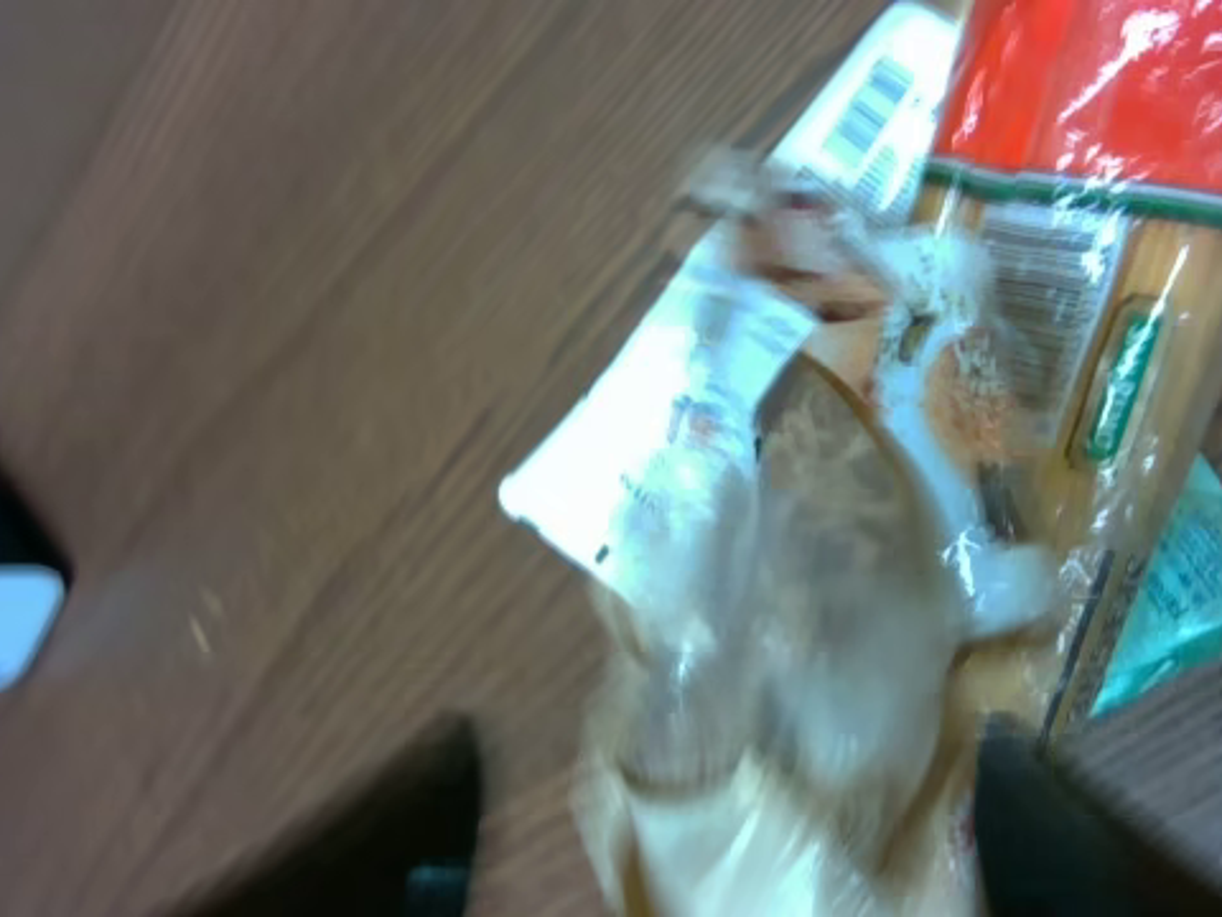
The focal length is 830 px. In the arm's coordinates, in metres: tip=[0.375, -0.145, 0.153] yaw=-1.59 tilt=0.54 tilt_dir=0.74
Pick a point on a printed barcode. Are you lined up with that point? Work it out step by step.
Printed barcode: pixel (879, 98)
Spot straight below the gripper: (935, 553)
Gap right in the picture: about -0.008 m
Gap up in the picture: about 0.117 m
Picture right, in the arm's axes = (cos(yaw), sin(yaw)) = (cos(-1.59), sin(-1.59)) = (-0.019, -1.000)
Picture up, in the arm's axes = (-sin(yaw), cos(yaw)) = (1.000, -0.019)
Move = gap right * picture right + gap up * picture up = -0.008 * (-0.019, -1.000) + 0.117 * (1.000, -0.019) = (0.117, 0.006) m
Target = tip + move = (0.375, -0.145) + (0.117, 0.006) = (0.492, -0.139) m
Distance to move = sqrt(0.117^2 + 0.006^2) = 0.117 m
Lined up (within 0.02 m)? 0.117 >= 0.02, so no
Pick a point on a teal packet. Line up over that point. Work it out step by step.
Teal packet: pixel (1220, 610)
Spot straight below the gripper: (935, 553)
Gap right in the picture: about 0.069 m
Gap up in the picture: about -0.005 m
Picture right, in the arm's axes = (cos(yaw), sin(yaw)) = (cos(-1.59), sin(-1.59)) = (-0.019, -1.000)
Picture up, in the arm's axes = (-sin(yaw), cos(yaw)) = (1.000, -0.019)
Move = gap right * picture right + gap up * picture up = 0.069 * (-0.019, -1.000) + (-0.005) * (1.000, -0.019) = (-0.006, -0.069) m
Target = tip + move = (0.375, -0.145) + (-0.006, -0.069) = (0.369, -0.214) m
Distance to move = sqrt((-0.006)^2 + (-0.069)^2) = 0.069 m
Lined up to begin with (within 0.02 m)? 0.069 >= 0.02, so no
